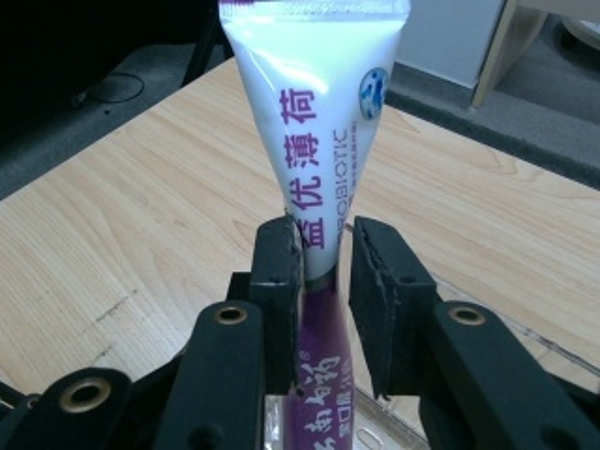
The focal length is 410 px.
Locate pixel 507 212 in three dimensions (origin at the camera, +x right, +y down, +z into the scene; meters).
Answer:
(0.145, -0.008, 0.289)

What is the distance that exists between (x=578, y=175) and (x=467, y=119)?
0.35 metres

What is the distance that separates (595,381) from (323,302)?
0.20m

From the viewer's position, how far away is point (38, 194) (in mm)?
308

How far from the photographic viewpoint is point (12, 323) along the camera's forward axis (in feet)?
0.79

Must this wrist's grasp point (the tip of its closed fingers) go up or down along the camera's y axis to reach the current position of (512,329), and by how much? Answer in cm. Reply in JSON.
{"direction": "down", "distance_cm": 5.1}

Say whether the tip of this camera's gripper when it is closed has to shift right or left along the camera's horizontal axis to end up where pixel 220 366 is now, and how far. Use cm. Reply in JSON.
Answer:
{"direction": "left", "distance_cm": 1.7}

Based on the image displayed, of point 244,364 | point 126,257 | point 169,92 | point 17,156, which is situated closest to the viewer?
point 244,364

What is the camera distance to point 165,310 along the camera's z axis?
24.5 centimetres

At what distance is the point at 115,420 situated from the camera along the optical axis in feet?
0.17

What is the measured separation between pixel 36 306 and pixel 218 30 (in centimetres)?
122.5

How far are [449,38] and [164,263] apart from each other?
126.2 cm

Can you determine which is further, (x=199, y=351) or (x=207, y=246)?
(x=207, y=246)

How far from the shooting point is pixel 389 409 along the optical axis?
8.04 inches

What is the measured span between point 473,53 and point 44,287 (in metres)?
1.31

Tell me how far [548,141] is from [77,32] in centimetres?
147.5

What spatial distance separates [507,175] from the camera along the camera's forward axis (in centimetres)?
31.1

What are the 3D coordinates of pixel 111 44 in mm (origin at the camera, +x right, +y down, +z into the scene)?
(-642, -616, 1358)

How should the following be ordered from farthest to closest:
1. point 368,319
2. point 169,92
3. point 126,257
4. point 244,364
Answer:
point 169,92, point 126,257, point 368,319, point 244,364

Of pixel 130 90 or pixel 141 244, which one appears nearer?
pixel 141 244

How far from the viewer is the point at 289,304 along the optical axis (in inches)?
3.04

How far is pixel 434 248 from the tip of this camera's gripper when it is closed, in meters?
0.18

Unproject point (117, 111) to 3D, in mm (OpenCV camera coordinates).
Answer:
(-644, -399, 1408)

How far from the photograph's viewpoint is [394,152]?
0.33m

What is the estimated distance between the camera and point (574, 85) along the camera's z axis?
1389 mm

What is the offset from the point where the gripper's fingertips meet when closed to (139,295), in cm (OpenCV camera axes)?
(-10.6, 3.6, 13.9)

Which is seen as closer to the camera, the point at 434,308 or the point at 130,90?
the point at 434,308
